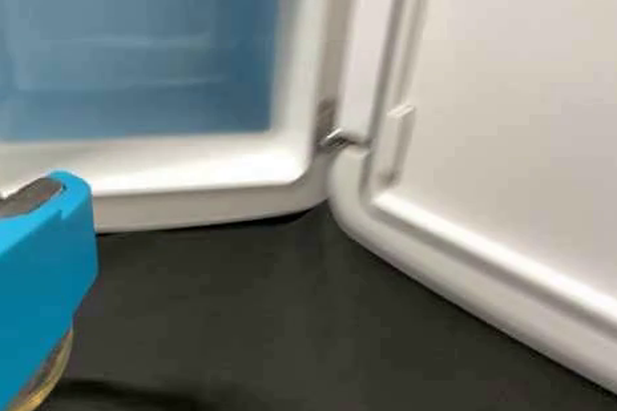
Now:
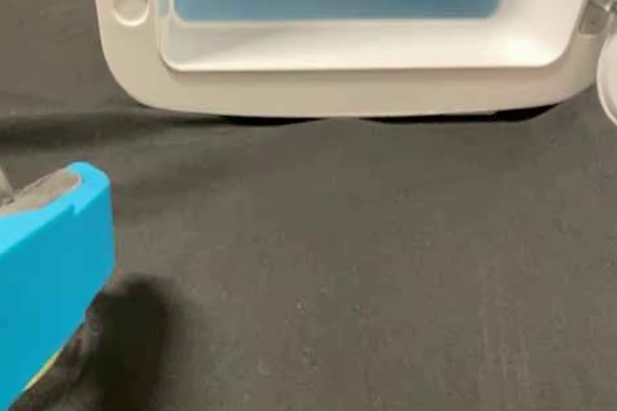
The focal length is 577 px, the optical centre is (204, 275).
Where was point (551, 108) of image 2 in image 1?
[300, 216]
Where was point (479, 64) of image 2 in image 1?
[241, 184]
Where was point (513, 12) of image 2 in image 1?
[279, 129]
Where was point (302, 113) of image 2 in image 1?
[101, 230]
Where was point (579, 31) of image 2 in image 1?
[311, 156]
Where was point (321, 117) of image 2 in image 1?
[119, 231]
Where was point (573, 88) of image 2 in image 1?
[318, 198]
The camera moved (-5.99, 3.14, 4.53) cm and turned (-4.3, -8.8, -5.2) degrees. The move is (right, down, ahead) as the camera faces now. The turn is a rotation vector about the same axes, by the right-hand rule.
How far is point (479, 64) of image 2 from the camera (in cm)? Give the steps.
Same point in image 1: (241, 184)
Lens distortion: small
Corrected for the turn = (241, 184) rotated by (4.3, 8.8, 5.2) degrees = (343, 144)
Disparity in x = 343 - 479 = -136 px
Pixels from centre = 343 - 204 = 139 px
Depth = (focal length * move right - pixels from centre * move ahead) / disparity = (577 * (-5.99) - 139 * 4.53) / (-136) = (-3456.23 - 629.67) / (-136) = -4085.9 / (-136) = 30.0 cm
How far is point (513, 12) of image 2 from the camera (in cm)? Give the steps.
Same point in image 1: (279, 129)
Lens distortion: small
Corrected for the turn = (279, 129) rotated by (4.3, 8.8, 5.2) degrees = (390, 88)
Disparity in x = 390 - 513 = -123 px
Pixels from centre = 390 - 204 = 186 px
Depth = (focal length * move right - pixels from centre * move ahead) / disparity = (577 * (-5.99) - 186 * 4.53) / (-123) = (-3456.23 - 842.58) / (-123) = -4298.81 / (-123) = 34.9 cm
